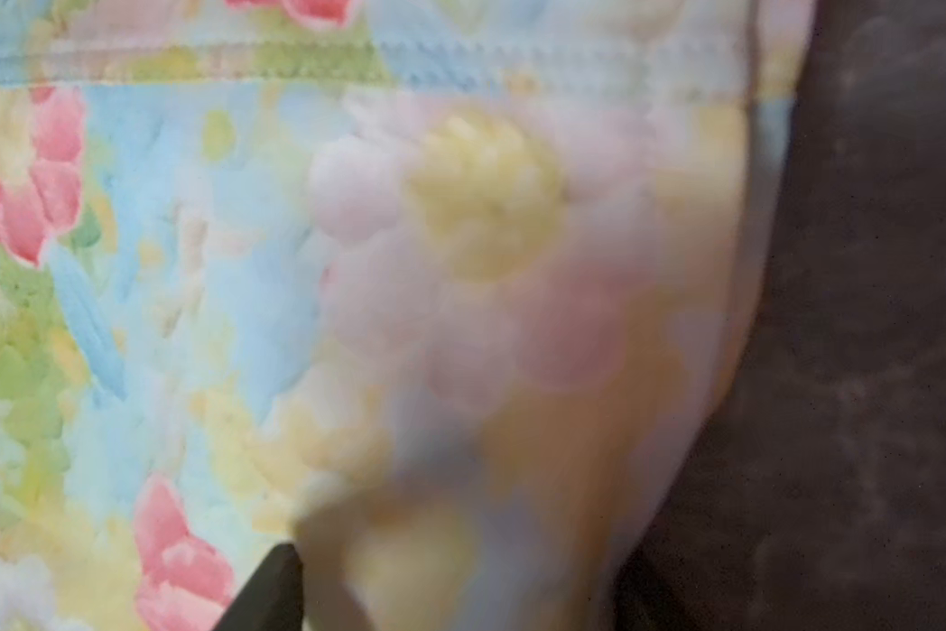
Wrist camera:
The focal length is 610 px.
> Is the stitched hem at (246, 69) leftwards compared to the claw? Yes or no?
yes
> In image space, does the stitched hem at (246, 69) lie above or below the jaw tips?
Above.
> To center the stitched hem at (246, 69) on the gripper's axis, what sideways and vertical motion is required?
Left 29mm, up 66mm.
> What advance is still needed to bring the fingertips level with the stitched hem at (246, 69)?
Approximately 33mm.
